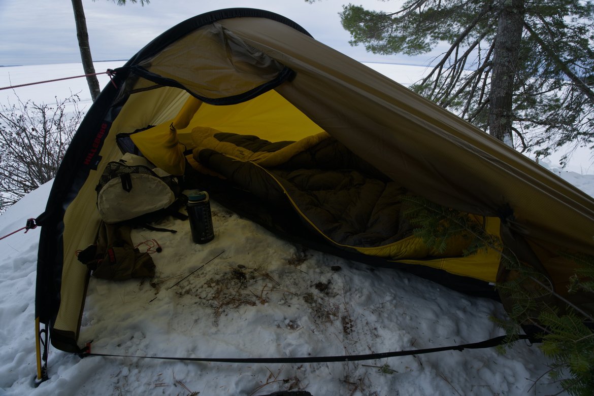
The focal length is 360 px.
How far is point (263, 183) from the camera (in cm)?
168.9
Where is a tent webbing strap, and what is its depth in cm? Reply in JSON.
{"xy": [325, 359], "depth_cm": 107.1}
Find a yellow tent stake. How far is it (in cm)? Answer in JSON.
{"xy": [38, 348], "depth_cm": 107.8}
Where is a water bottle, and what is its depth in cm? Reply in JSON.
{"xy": [200, 217], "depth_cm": 155.2}
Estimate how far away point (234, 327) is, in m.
1.22
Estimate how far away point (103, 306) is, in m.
1.28
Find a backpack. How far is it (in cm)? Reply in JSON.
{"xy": [136, 191], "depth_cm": 165.1}
